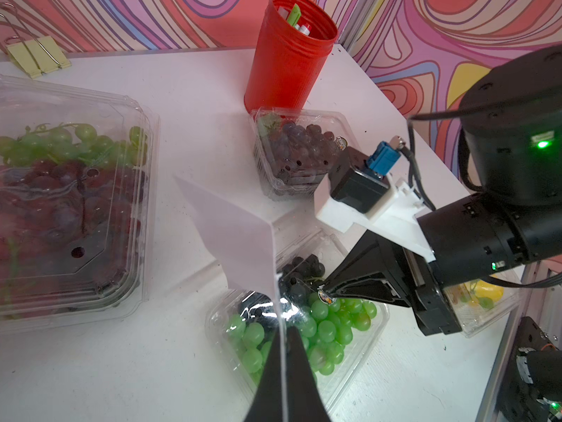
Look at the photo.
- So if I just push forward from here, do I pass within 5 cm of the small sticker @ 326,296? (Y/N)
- N.
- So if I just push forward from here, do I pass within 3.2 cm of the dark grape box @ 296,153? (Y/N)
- Y.
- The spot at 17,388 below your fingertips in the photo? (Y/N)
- Y.
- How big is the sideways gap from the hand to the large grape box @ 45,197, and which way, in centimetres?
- 20.1 cm left.
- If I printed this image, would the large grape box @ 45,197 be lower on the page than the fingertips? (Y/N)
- N.
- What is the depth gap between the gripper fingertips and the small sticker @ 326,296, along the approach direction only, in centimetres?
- 12.5 cm.
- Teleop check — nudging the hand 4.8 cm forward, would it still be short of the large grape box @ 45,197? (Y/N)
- Y.
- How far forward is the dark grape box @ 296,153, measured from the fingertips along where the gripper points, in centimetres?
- 25.9 cm.
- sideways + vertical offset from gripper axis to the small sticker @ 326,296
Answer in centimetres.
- 4.5 cm right, then 10.9 cm down.
